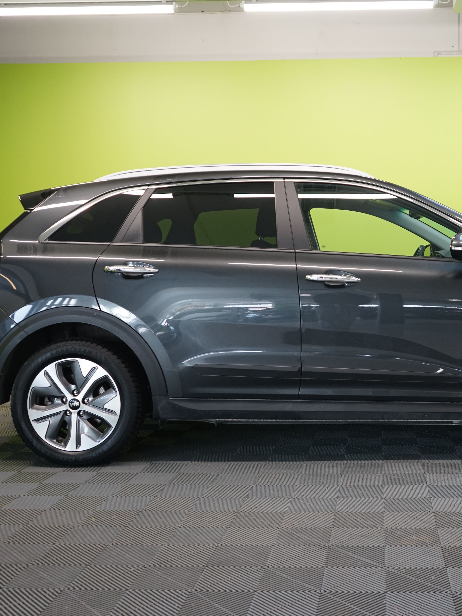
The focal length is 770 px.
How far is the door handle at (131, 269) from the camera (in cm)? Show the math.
Edges: (103, 269), (158, 269)
True span ≈ 27.0 cm
Span in the image = 158 − 103 = 55 px
Distance = focal length × true span ÷ span in the image = 770 × 27.0 ÷ 55 = 378.0 cm
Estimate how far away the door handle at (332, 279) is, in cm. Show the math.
Edges: (306, 279), (360, 279)
True span ≈ 26.8 cm
Span in the image = 360 − 306 = 54 px
Distance = focal length × true span ÷ span in the image = 770 × 26.8 ÷ 54 = 382.1 cm
